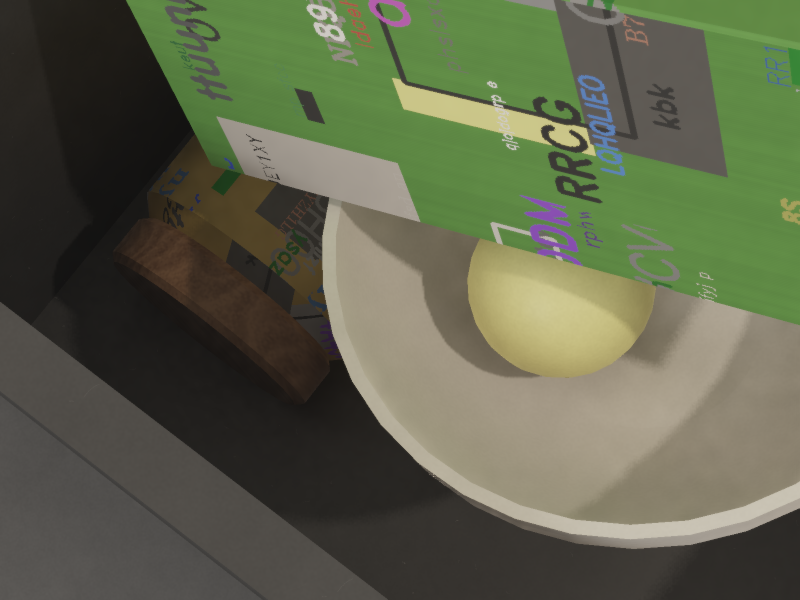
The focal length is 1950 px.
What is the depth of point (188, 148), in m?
0.51
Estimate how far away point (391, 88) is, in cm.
37.8
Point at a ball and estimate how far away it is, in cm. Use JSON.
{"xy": [554, 310], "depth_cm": 42.7}
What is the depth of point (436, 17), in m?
0.35
